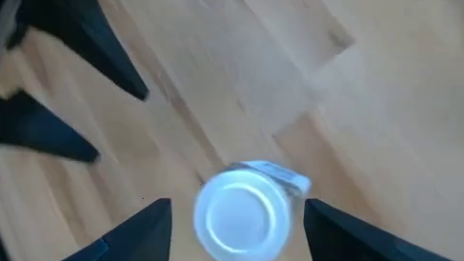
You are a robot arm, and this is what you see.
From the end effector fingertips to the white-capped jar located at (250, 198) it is 2.8 cm.
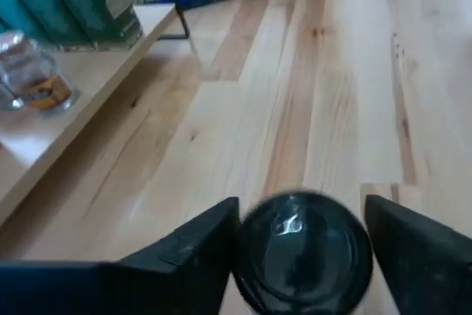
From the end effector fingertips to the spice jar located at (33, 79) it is 24.9 cm.
